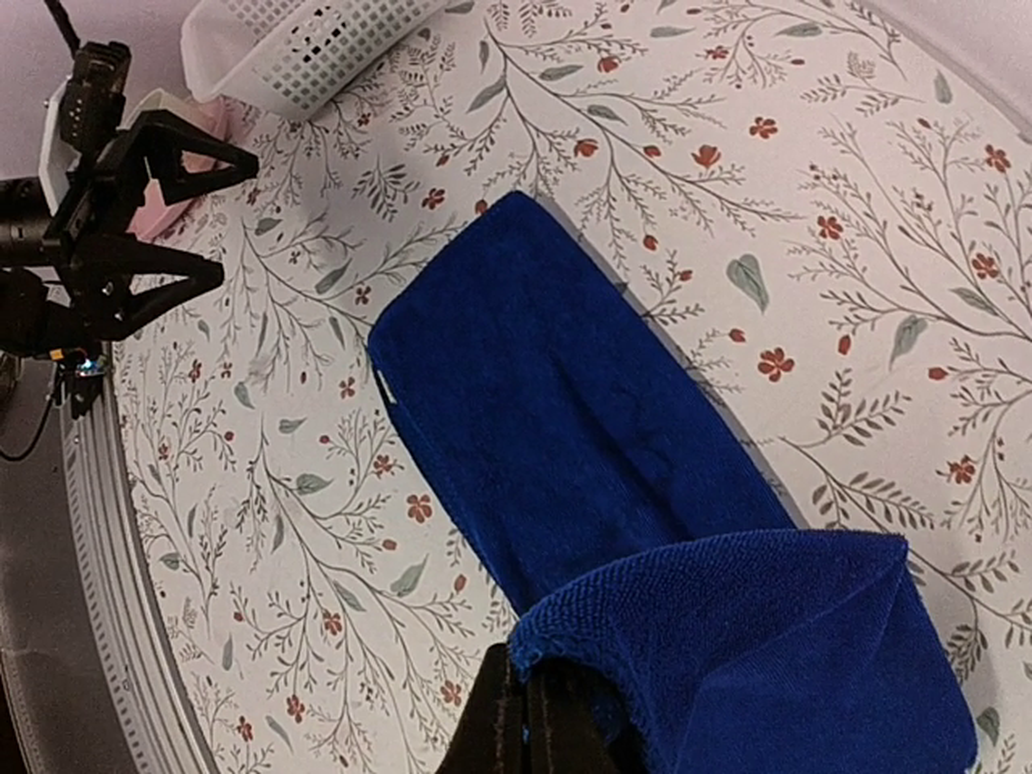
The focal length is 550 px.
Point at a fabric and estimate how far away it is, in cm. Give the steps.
Location: (536, 374)
Opposite edges: (444, 504), (665, 350)
Span in the image = sqrt((665 - 444)**2 + (504 - 350)**2) = 269 px
Actual span ~ 13.9 cm
Distance from the camera = focal length * actual span / span in the image = 550 * 13.9 / 269 = 28.4 cm
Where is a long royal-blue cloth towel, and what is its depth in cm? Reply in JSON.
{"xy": [592, 402], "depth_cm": 26.7}
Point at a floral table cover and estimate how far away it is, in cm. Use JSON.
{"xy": [808, 202], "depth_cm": 25.3}
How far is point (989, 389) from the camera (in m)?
0.196
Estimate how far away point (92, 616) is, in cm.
40.5
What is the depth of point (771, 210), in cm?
26.0
